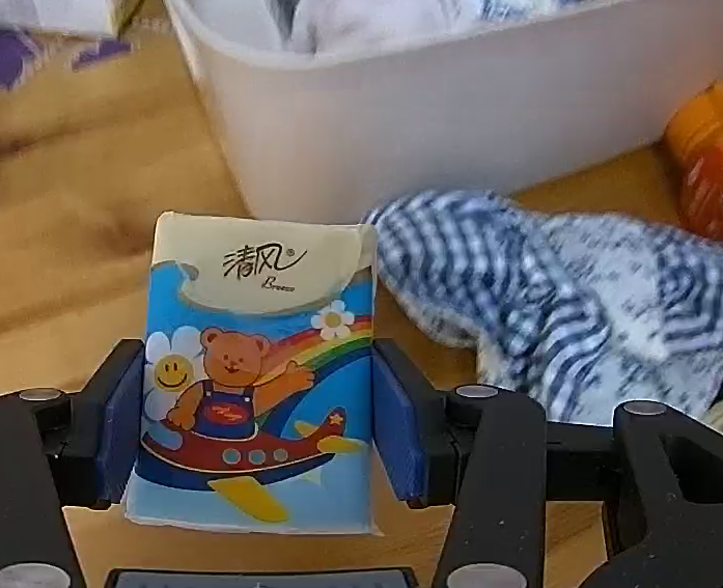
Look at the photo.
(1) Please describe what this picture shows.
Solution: A black gripper with blue pads holds a colourful packet decorated with a cartoon bear in an aeroplane, above a wooden surface with a patterned cloth and a white container.
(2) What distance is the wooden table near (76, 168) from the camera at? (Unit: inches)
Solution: about 13.2 inches
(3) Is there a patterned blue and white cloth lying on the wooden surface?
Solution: Yes, a patterned blue and white cloth is lying on the wooden surface.
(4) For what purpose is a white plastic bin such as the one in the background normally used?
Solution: Storing and holding items
